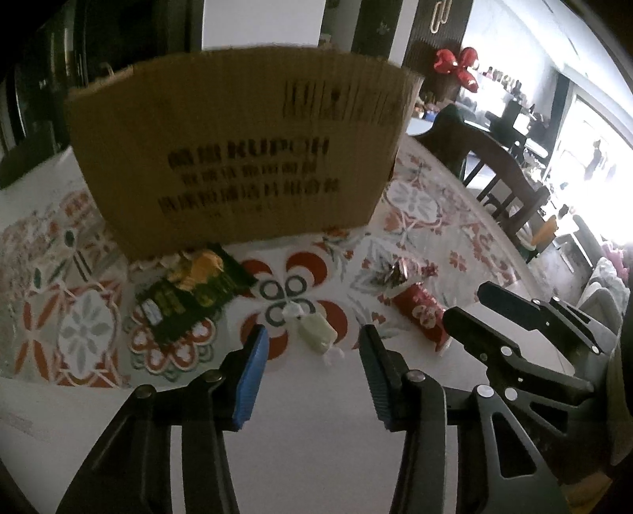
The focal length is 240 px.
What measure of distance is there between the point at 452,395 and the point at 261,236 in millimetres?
177

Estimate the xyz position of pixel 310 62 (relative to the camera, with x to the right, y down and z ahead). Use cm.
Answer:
(-0.1, -10.9, 9.4)

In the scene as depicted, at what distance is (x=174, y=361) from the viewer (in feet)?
0.446

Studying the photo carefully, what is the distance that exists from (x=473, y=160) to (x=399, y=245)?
475 mm

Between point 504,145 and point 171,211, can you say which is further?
point 504,145

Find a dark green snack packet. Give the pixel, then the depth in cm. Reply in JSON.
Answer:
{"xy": [190, 293], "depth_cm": 15.5}

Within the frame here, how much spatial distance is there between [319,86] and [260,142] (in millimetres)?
49

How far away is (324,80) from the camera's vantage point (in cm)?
10.5

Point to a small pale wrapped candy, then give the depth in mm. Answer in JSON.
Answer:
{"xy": [315, 332], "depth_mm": 156}

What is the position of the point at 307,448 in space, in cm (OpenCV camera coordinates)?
(-0.3, 10.8, 11.8)

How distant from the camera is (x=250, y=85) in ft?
0.320

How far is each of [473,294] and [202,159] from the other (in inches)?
10.07

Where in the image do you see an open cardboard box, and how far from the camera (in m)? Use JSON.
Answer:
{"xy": [241, 158], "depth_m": 0.135}

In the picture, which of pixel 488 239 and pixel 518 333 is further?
pixel 488 239

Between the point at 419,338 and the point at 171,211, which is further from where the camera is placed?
the point at 419,338

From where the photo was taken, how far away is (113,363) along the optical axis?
0.123 meters

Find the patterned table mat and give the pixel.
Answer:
(91, 328)

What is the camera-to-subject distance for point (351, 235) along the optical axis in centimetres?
22.4

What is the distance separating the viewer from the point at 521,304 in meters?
0.117

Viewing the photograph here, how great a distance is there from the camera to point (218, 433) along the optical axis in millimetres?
52

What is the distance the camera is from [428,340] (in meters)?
0.170
